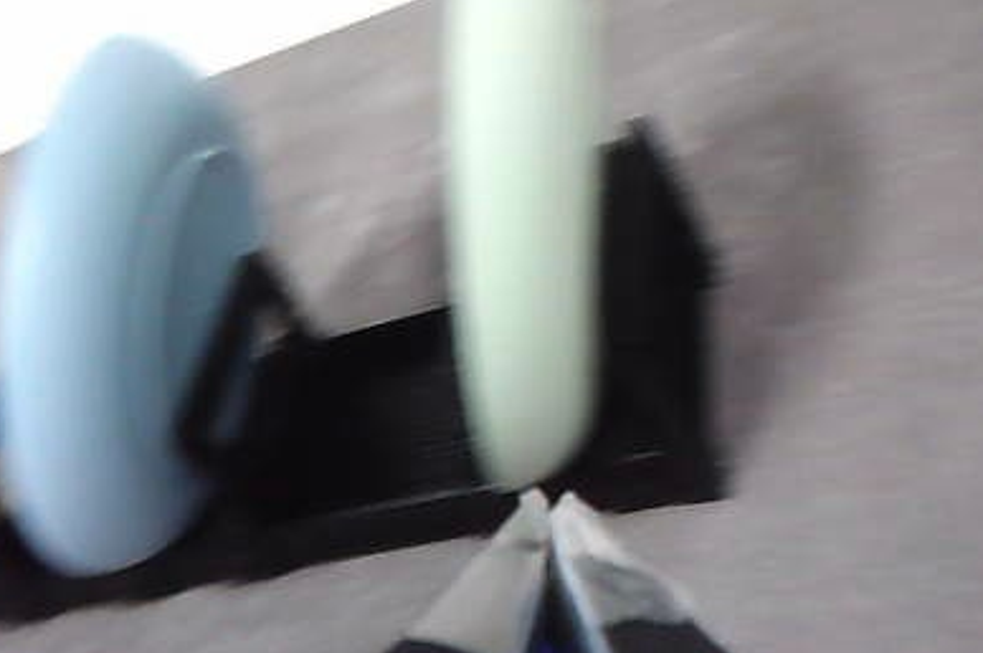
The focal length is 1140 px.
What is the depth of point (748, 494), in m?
0.373
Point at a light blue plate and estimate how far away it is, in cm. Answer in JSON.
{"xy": [130, 229], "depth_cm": 35.2}
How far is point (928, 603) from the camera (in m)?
0.321
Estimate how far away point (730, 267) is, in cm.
45.5
